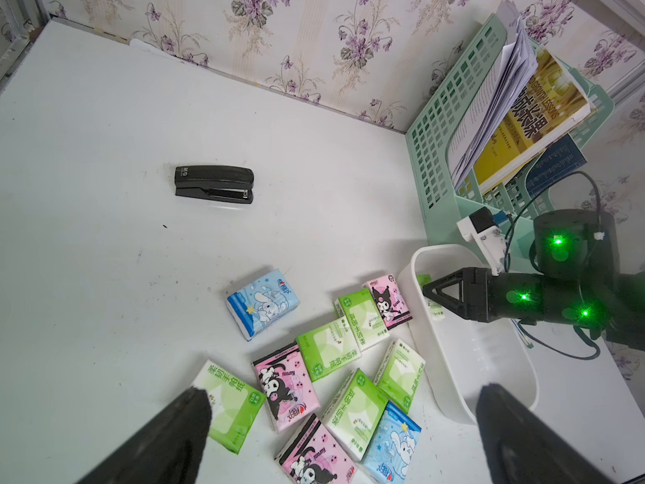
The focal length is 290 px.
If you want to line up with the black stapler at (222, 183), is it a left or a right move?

Left, as far as I can tell.

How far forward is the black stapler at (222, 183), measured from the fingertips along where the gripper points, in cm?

32.5 centimeters along the approach axis.

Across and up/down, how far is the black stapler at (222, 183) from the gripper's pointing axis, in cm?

Move 17.2 centimeters to the left and 2.9 centimeters down.

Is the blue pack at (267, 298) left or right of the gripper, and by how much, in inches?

Something like 3.9 inches to the left.

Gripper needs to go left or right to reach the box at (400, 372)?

Right, I think.

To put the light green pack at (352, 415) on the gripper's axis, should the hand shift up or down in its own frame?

It's down.

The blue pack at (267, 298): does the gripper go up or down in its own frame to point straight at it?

In the tool frame, pointing straight at the blue pack at (267, 298) requires the gripper to move down.

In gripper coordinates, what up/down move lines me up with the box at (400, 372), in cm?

The up/down offset of the box at (400, 372) from the tool axis, in gripper coordinates, is 23.2 centimeters down.

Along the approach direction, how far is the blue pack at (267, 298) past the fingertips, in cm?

Still 22.6 centimeters.

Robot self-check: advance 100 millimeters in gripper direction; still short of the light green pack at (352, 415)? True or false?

True

